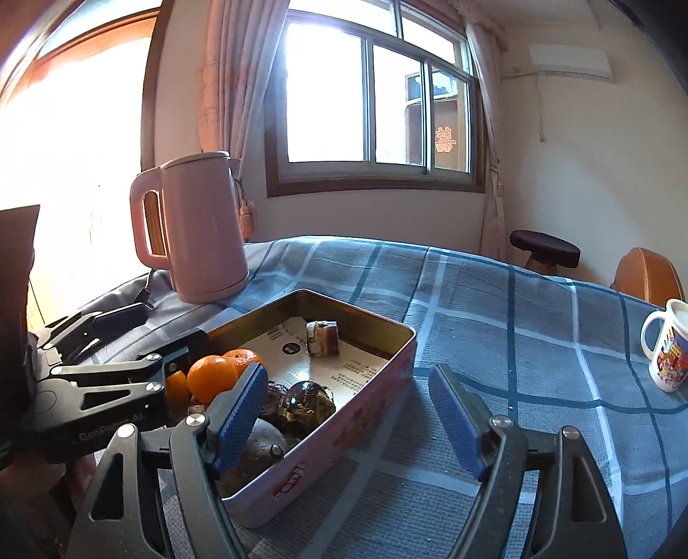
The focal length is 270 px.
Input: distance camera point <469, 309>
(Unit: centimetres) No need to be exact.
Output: 30 cm
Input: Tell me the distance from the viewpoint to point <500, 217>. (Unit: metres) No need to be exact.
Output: 1.96 m
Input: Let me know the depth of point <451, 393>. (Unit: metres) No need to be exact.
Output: 0.09 m
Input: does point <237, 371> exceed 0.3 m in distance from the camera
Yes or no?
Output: no
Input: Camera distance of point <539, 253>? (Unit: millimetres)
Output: 1526 mm
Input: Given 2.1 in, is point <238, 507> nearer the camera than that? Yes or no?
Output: no
